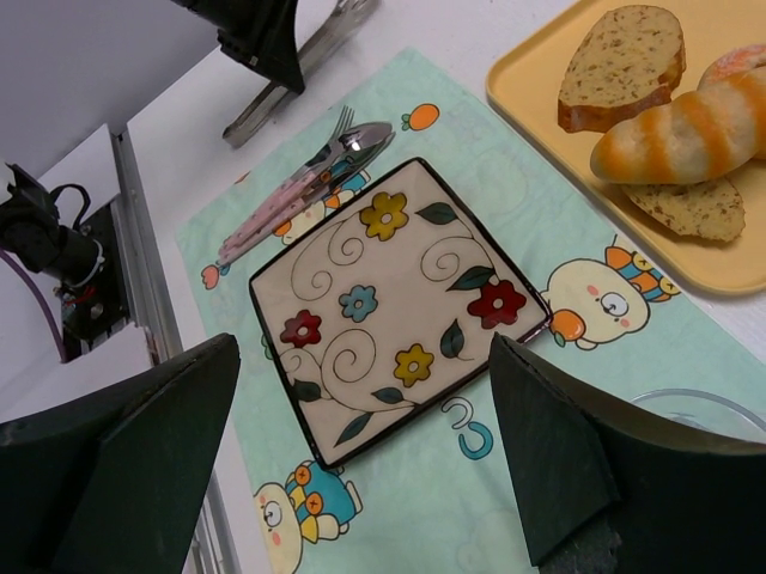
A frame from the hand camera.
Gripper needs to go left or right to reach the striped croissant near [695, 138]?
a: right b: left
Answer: a
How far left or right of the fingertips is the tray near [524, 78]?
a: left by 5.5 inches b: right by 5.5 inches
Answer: b
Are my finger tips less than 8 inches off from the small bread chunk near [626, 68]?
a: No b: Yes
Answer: a
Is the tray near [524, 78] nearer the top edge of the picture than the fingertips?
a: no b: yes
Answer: b
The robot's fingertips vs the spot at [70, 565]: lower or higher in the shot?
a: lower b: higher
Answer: b
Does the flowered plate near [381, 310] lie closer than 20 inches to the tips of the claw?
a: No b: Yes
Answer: b
